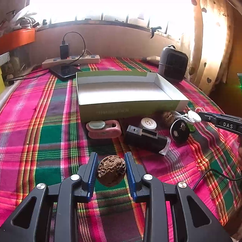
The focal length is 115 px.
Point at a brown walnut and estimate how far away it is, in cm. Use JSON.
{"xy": [111, 170], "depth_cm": 9.7}
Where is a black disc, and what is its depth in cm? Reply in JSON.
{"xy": [179, 130], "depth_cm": 17.4}
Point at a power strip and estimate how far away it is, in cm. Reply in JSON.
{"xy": [71, 59], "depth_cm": 40.0}
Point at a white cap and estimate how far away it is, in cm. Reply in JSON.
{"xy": [148, 123], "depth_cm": 17.6}
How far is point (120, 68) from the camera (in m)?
0.41
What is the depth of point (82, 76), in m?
0.27
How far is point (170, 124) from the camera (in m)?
0.19
